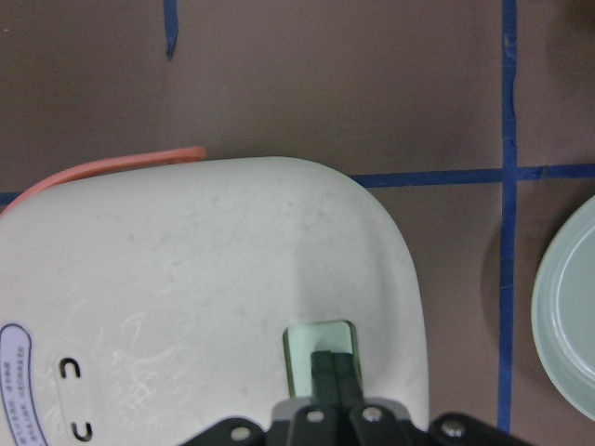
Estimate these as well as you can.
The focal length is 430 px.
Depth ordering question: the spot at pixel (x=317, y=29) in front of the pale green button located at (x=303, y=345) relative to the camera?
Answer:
no
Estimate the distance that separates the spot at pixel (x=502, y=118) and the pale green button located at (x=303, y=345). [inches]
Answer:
about 9.7 inches
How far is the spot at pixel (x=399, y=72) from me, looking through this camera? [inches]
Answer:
about 12.4 inches
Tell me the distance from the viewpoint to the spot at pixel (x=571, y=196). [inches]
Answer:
about 12.5 inches
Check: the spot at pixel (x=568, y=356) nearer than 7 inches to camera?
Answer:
no
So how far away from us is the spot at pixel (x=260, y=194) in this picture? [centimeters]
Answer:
about 15.3 centimeters
